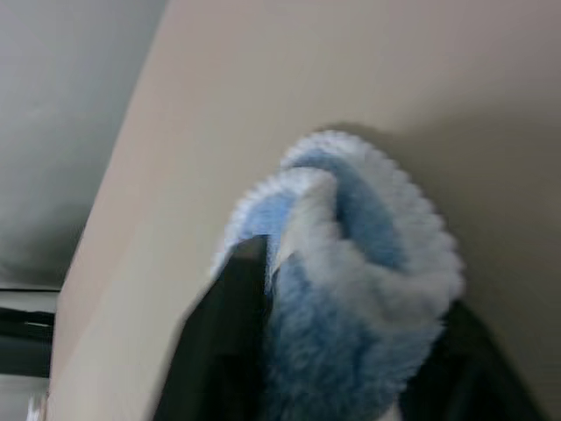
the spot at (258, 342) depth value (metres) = 0.06
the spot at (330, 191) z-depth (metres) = 0.09
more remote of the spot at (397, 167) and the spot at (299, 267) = spot at (397, 167)
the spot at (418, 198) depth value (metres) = 0.08
